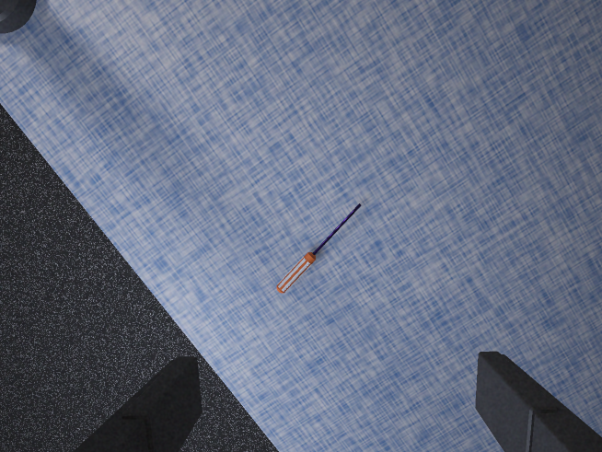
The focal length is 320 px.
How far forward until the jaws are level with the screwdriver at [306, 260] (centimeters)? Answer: 25.9
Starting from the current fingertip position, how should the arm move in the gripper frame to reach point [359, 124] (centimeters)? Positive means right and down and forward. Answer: (2.7, -14.5, 27.3)
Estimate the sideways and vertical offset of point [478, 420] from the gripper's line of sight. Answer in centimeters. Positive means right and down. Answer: (19.1, 22.9)
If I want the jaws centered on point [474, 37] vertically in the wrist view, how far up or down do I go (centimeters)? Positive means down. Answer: -23.6
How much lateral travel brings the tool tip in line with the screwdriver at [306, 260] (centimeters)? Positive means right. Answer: -3.3
